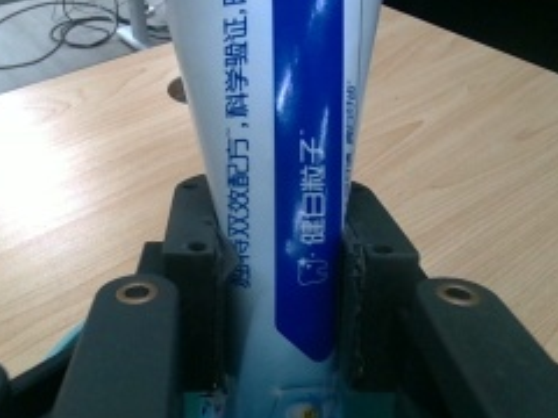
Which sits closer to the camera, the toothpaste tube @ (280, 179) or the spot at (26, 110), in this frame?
I'd say the toothpaste tube @ (280, 179).
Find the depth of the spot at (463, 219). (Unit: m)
It's 0.292 metres away.
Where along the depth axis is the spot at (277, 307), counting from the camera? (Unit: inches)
Estimated at 3.5 inches.
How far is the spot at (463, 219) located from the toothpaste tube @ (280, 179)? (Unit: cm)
That's roughly 23.1 centimetres.
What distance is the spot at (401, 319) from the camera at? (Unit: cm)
About 8.1 centimetres.
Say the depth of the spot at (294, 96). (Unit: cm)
8.4 centimetres, roughly.
